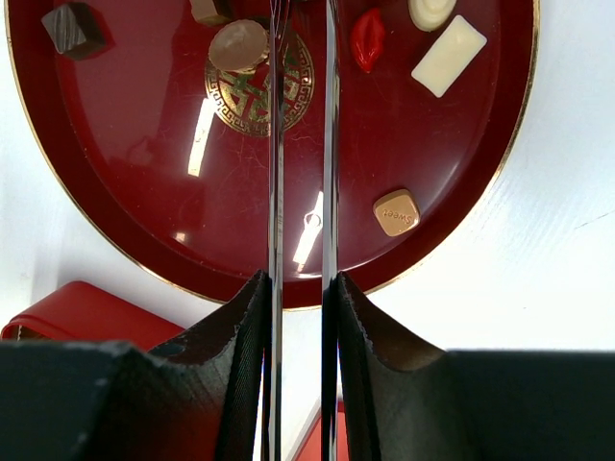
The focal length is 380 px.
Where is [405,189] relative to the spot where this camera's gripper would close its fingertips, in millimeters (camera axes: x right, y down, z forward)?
(64, -44, 89)

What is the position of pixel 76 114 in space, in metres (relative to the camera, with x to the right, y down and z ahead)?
(-0.160, -0.079, 0.256)

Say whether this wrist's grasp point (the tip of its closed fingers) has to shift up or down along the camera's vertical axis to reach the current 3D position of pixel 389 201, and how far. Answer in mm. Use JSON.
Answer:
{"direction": "up", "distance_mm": 36}

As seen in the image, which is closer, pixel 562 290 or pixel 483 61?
pixel 483 61

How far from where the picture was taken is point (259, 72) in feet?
0.751

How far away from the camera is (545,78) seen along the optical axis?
210 millimetres

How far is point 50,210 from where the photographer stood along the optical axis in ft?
0.955

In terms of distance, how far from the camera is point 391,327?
3.55 inches

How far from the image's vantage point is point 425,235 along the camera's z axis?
0.237 m

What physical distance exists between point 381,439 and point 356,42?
0.661ft

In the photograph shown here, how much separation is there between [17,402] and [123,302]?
309mm

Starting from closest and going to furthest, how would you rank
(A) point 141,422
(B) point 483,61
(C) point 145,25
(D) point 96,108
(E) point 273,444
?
(A) point 141,422
(E) point 273,444
(B) point 483,61
(C) point 145,25
(D) point 96,108

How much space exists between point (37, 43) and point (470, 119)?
0.270 metres

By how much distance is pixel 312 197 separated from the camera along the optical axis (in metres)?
0.251

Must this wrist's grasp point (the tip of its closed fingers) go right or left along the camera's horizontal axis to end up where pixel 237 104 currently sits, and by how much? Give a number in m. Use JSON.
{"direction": "left", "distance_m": 0.042}

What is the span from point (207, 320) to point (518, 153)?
21.3 centimetres

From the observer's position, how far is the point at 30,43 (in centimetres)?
23.0

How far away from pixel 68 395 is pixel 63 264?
33.1 centimetres

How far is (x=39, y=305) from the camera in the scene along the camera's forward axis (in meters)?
0.275

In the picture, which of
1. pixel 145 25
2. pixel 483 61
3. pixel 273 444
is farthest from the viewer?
pixel 145 25

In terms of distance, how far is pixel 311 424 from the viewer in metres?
0.326

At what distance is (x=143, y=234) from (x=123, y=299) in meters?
0.072

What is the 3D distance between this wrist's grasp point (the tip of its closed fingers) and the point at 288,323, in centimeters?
15.4

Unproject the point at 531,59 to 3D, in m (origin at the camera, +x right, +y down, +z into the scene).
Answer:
(0.112, -0.086, 0.186)

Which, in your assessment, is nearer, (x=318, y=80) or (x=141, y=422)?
(x=141, y=422)

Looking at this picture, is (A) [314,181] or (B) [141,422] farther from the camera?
(A) [314,181]

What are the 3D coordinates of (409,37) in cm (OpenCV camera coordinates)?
(5.7, -10.8, 21.1)
